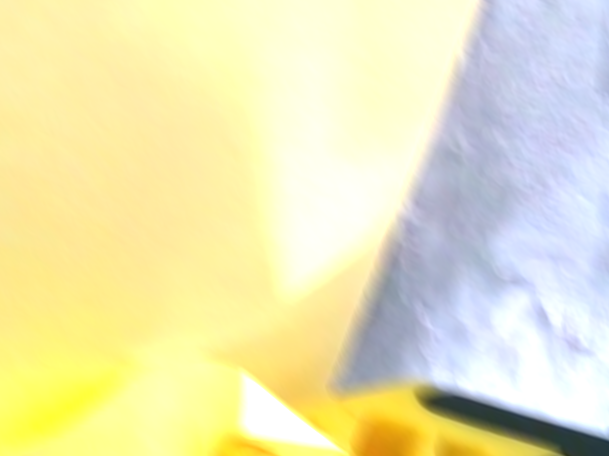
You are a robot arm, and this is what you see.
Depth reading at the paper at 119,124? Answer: 8.4cm
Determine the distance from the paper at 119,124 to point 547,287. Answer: 17.6cm
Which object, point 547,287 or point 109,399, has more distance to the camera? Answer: point 547,287
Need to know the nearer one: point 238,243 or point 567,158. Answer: point 238,243
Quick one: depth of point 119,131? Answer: 8.4cm
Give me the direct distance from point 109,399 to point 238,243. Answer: 3.2cm
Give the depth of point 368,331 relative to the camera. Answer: 15.2cm
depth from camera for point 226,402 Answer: 11.7cm
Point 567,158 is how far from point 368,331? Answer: 8.5cm
